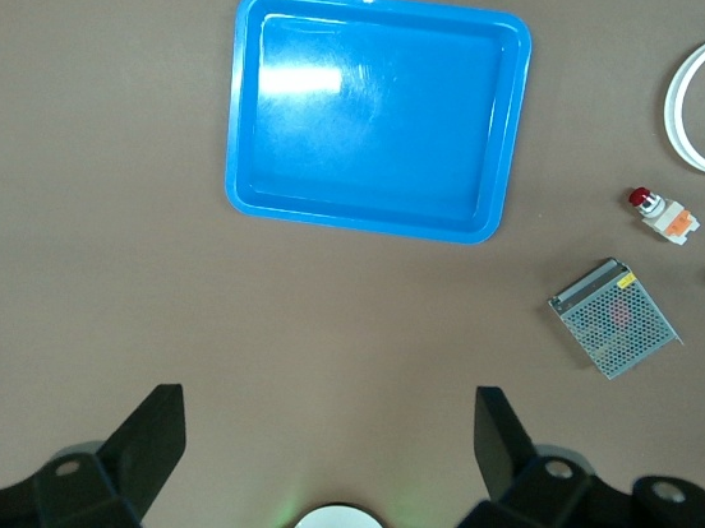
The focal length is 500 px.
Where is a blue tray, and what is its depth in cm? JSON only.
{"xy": [376, 114], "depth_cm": 59.7}
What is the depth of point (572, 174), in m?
0.60
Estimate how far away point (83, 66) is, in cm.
60.2
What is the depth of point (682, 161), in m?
0.59
